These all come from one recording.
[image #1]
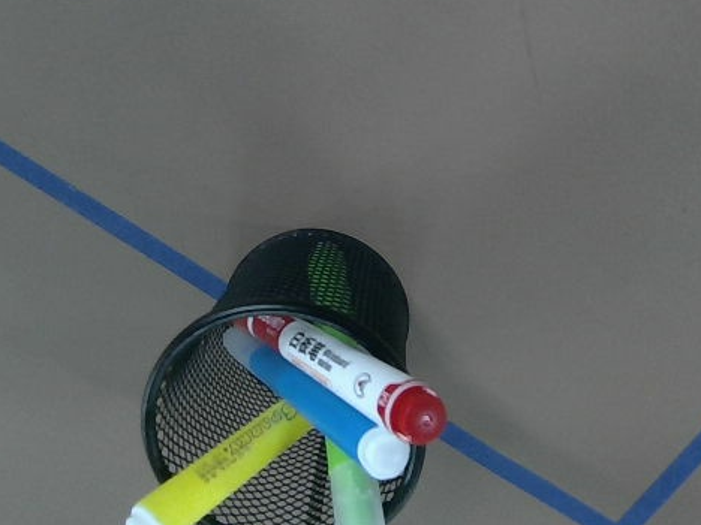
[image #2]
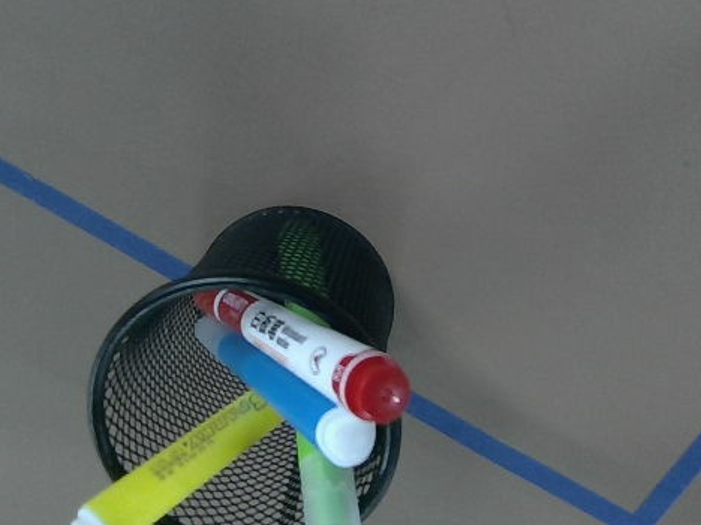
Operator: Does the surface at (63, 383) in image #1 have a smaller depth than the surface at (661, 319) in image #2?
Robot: no
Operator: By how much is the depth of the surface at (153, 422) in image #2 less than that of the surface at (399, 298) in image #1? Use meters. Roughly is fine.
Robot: 0.07 m
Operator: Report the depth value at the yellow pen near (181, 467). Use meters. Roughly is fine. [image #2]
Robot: about 0.20 m
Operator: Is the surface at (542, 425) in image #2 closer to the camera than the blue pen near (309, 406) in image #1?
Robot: no
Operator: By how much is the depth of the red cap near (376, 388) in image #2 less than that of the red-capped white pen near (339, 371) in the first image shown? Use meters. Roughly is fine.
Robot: 0.05 m
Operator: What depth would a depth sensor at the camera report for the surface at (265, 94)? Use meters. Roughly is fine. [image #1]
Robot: about 0.28 m
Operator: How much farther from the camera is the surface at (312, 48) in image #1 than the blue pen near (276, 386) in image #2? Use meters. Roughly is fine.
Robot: 0.08 m
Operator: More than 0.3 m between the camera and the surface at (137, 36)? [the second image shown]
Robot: no
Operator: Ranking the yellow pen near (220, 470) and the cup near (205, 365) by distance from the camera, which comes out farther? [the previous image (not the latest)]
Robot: the cup
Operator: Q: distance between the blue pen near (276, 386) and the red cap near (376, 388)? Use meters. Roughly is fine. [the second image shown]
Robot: about 0.05 m
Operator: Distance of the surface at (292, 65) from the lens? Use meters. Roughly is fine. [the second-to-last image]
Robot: about 0.28 m
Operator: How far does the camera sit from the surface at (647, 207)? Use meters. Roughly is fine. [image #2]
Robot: about 0.26 m
